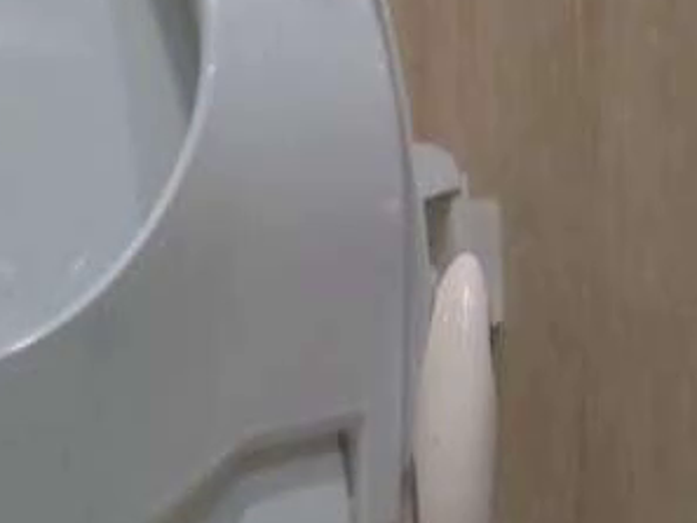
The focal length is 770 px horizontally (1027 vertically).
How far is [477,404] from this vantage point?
17.9 centimetres

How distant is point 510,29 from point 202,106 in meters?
0.445

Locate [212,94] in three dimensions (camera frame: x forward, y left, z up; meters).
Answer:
(0.298, 0.050, 0.046)

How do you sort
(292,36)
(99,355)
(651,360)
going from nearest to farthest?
(99,355) → (292,36) → (651,360)

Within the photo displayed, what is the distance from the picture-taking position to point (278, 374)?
1.001ft

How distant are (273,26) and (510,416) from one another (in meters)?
0.438

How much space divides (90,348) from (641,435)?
1.456 ft

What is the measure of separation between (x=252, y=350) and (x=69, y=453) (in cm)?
7.1

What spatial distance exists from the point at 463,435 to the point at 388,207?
0.558 feet

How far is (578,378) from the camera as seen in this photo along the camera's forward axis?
616 millimetres

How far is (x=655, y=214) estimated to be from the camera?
1.822 ft

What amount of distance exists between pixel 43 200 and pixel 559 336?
0.434 meters

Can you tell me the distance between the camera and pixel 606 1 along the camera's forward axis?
23.35 inches

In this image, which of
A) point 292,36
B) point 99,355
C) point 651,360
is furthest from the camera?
point 651,360

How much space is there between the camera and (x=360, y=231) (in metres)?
0.328

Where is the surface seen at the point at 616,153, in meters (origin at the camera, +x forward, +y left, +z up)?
(0.586, -0.209, 0.063)

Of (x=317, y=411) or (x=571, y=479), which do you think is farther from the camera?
(x=571, y=479)

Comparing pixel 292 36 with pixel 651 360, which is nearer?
pixel 292 36

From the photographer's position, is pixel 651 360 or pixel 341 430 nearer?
pixel 341 430

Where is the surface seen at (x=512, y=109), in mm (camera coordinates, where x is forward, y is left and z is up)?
(676, -146, 100)

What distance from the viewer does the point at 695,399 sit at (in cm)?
52.6

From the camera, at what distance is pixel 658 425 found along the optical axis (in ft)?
1.811

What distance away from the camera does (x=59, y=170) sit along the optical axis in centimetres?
34.0
